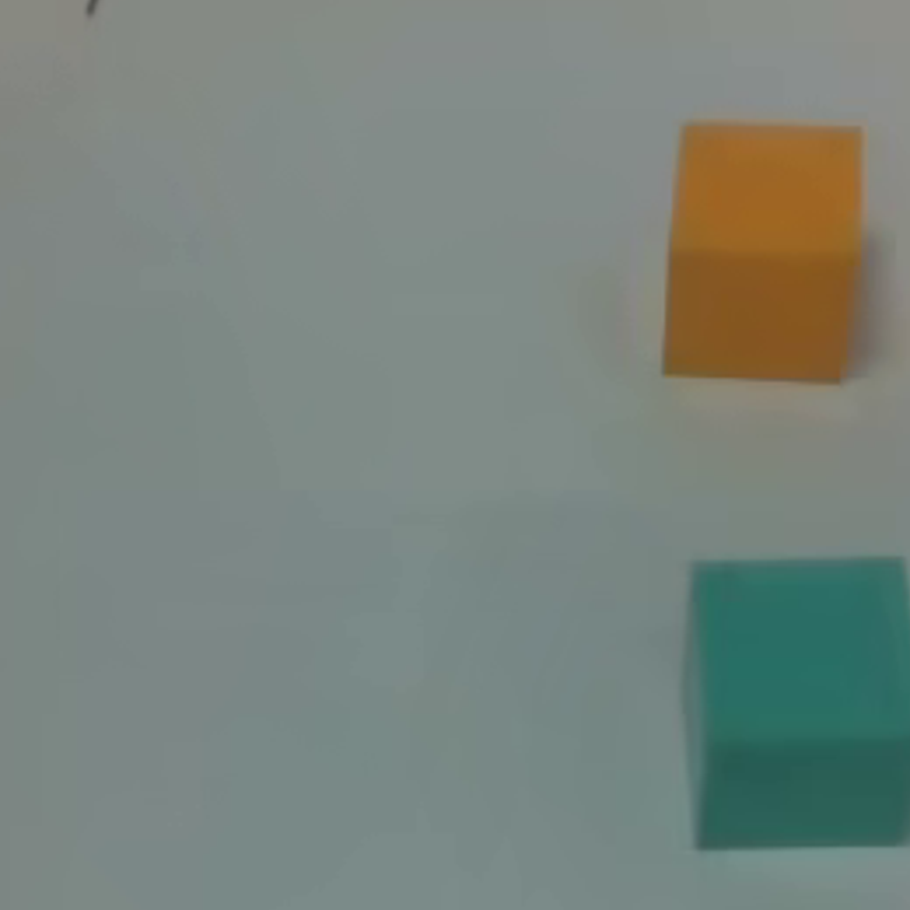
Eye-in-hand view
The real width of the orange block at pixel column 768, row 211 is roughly 39 mm.
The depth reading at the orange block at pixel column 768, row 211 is 456 mm.
